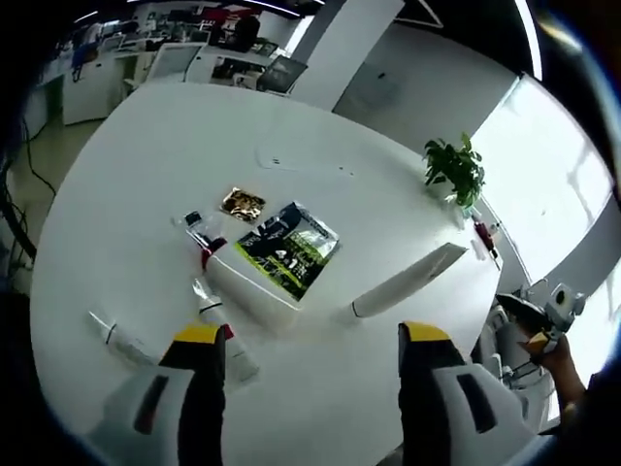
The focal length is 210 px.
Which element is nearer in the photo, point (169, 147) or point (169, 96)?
point (169, 147)

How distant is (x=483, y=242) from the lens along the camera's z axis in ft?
3.37

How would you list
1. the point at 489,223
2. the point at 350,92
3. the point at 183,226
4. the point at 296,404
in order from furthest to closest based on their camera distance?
the point at 350,92, the point at 489,223, the point at 183,226, the point at 296,404

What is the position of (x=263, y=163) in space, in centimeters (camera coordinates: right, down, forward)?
(-10.8, -14.6, 40.6)

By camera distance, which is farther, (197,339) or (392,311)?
(392,311)

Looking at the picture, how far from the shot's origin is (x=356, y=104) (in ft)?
9.62

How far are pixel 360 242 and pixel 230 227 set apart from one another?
0.24 metres

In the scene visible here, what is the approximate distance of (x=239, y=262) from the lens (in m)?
0.21

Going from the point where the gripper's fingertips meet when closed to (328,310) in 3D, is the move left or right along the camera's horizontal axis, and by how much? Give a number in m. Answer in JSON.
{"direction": "right", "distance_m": 0.022}

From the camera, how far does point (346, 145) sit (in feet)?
2.32

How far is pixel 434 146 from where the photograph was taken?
2.632ft

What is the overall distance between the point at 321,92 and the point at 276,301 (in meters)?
2.93

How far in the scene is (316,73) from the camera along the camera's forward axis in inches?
81.13

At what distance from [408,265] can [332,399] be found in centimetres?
33.0

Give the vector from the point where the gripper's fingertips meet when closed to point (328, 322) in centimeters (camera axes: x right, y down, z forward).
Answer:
(2.1, 7.1, 13.4)

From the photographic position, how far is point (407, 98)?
7.313 feet

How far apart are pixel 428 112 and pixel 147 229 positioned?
9.731 feet

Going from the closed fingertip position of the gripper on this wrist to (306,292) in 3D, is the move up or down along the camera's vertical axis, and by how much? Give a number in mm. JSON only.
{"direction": "down", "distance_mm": 31}

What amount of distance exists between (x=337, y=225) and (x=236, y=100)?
0.59 m

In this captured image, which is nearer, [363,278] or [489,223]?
[363,278]

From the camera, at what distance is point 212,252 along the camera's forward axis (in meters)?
0.21

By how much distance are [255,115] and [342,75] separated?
2.48 m

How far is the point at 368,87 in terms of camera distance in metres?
2.69

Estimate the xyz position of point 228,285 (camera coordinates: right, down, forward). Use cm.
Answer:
(-9.4, 5.8, 20.5)

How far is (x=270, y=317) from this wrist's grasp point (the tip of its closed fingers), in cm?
10.1

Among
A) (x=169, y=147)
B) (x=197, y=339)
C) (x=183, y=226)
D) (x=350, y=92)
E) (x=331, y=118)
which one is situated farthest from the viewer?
(x=350, y=92)

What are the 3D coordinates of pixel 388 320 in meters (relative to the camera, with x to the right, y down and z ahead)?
(0.123, 0.146, 0.303)
